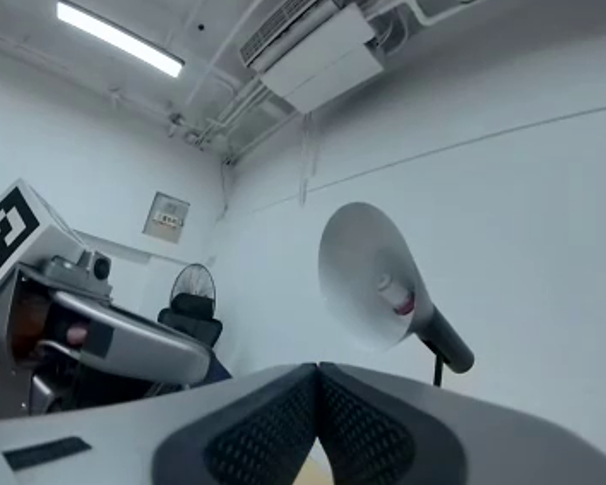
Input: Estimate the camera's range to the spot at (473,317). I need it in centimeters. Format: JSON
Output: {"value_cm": 91.3}
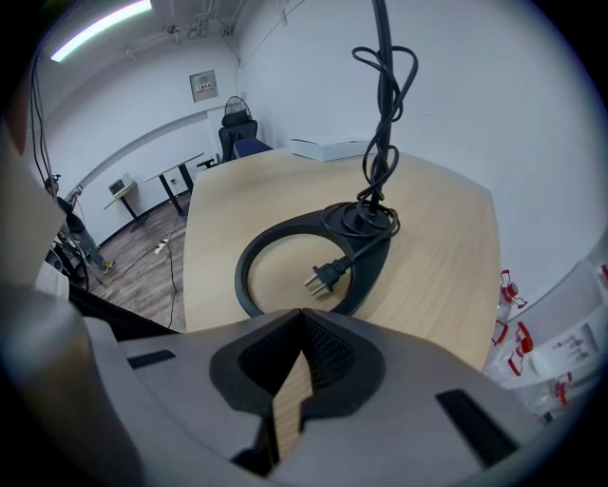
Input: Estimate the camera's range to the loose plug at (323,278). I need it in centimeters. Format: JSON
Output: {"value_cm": 13.8}
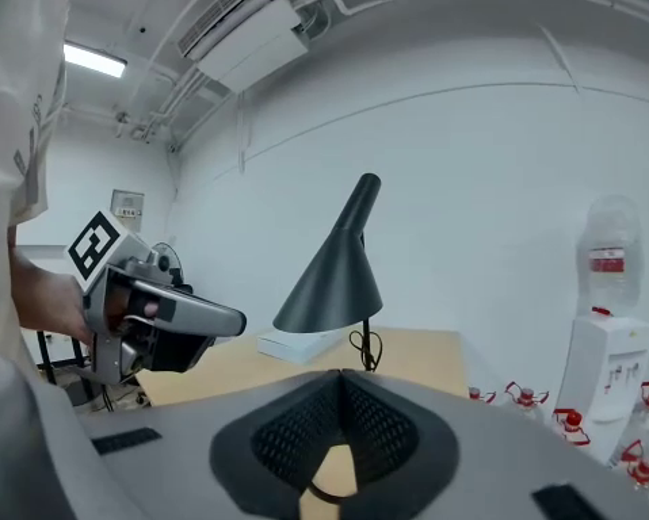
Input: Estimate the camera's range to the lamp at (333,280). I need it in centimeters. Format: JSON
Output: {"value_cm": 23.4}
